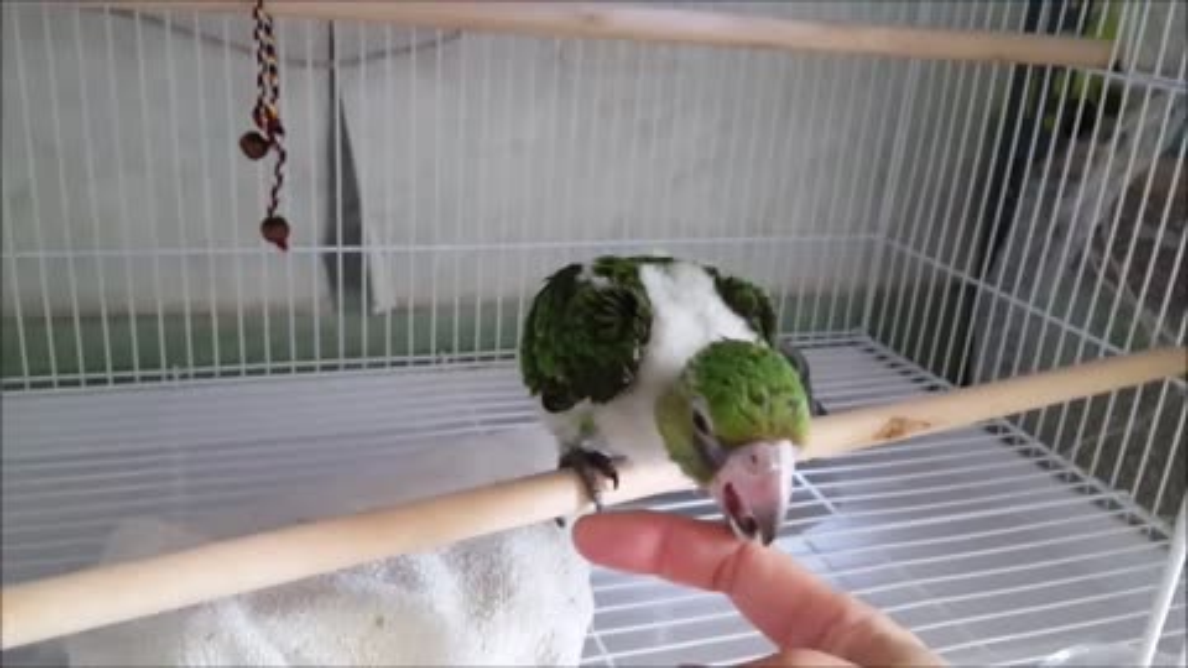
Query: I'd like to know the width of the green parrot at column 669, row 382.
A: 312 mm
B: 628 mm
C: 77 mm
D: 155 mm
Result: C: 77 mm
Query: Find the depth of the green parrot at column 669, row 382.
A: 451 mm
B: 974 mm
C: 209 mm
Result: A: 451 mm
